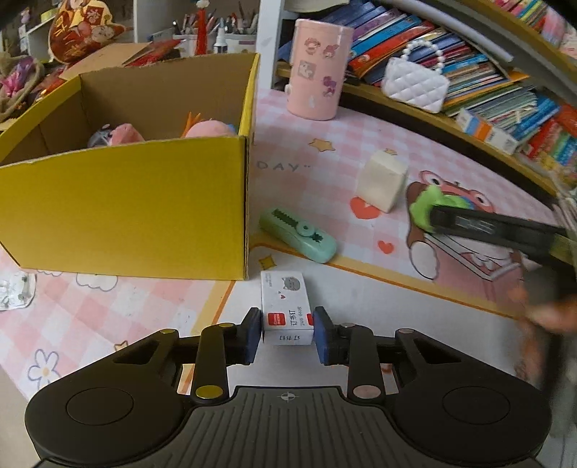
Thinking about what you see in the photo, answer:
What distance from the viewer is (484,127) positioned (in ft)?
1.314

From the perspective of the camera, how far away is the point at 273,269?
215 mm

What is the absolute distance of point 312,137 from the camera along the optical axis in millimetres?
361

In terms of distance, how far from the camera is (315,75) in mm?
342

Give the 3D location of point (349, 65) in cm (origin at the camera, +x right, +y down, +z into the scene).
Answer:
(12.6, -38.7, 46.0)

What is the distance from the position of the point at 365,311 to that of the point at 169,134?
0.304m

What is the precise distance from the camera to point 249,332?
4.16 inches

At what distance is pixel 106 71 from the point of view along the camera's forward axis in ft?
0.712

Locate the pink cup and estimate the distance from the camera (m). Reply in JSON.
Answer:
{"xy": [317, 68], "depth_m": 0.333}

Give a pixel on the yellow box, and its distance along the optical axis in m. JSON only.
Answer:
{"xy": [126, 209], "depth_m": 0.133}

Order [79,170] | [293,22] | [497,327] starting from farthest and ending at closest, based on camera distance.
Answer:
[293,22]
[497,327]
[79,170]

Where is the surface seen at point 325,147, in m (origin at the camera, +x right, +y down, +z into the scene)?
(0.050, -0.139, 0.348)

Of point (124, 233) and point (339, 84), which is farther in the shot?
point (339, 84)

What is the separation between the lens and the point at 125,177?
0.115 m

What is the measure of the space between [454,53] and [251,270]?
574 mm

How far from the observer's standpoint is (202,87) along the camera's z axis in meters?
0.255

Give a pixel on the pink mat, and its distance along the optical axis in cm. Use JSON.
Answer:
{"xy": [325, 151], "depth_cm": 34.1}

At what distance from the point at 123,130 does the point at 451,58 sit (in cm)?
58.7

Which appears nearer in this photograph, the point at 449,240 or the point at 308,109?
the point at 449,240

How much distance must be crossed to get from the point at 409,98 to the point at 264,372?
0.517 meters
